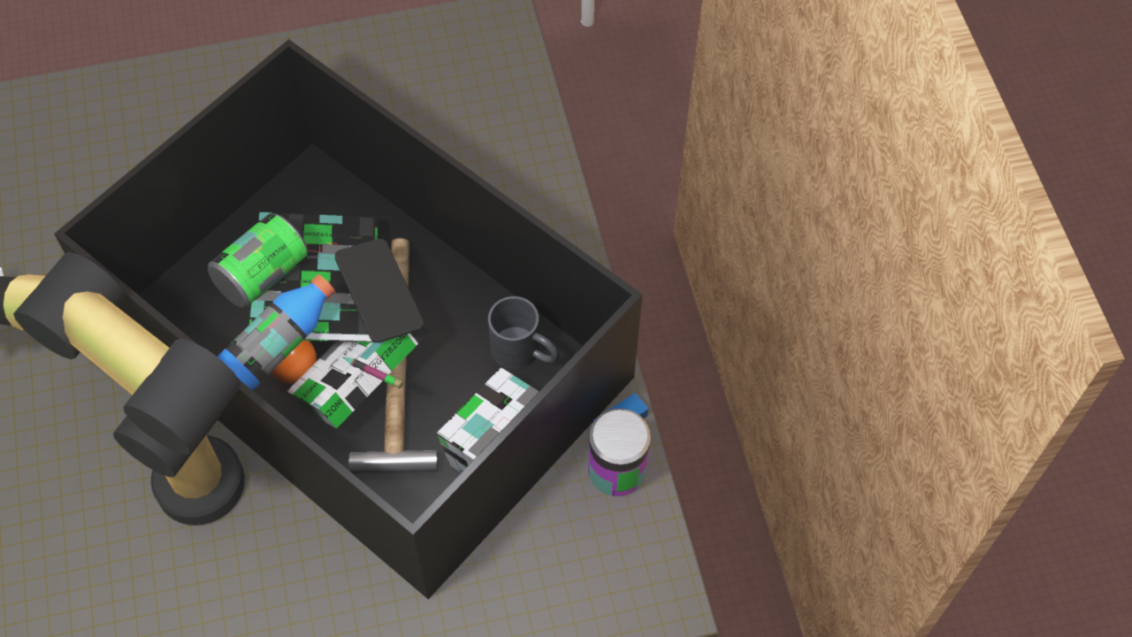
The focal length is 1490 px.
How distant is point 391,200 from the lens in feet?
6.885

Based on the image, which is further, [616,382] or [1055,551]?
[1055,551]

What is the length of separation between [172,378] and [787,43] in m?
0.957

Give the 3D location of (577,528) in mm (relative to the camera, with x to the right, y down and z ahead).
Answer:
(15, 263, 1871)

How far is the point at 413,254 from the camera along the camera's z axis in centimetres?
206.3

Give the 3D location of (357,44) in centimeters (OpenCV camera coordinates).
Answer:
(-31.4, -41.2, 224.7)

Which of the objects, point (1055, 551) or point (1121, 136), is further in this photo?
point (1121, 136)

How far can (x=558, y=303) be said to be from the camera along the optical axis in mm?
1952

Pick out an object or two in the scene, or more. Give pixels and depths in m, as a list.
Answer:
- pen [375, 372]: 1.855 m

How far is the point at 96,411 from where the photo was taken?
1.947 m

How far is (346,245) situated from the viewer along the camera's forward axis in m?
1.993

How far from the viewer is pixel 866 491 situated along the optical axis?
2095mm

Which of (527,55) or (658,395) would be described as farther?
(658,395)

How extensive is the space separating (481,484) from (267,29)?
188.5cm

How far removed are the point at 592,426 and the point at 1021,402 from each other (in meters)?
0.532

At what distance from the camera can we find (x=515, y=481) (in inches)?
71.74

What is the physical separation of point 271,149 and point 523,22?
44.9 cm

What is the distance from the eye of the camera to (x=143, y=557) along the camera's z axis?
184.9 centimetres
